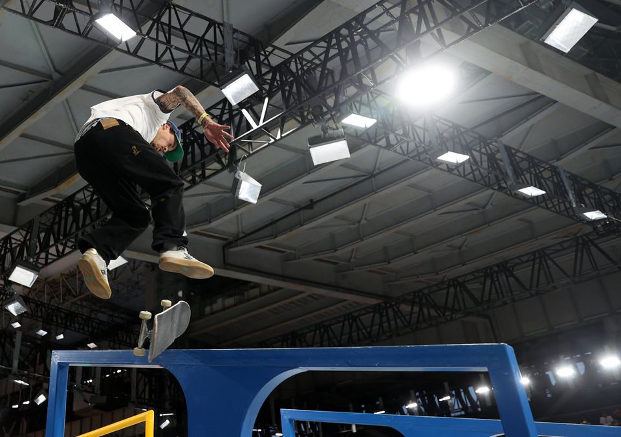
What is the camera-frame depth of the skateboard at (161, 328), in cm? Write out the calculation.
Opposite edges: (133, 352), (186, 302)
True span across the view ≈ 31.4 cm
Apparent span = √((186 - 133)² + (352 - 302)²) = 73 px
Focal length ≈ 540 px
Distance from the camera = focal length · true span / apparent span = 540 · 31.4 / 73 = 232.3 cm
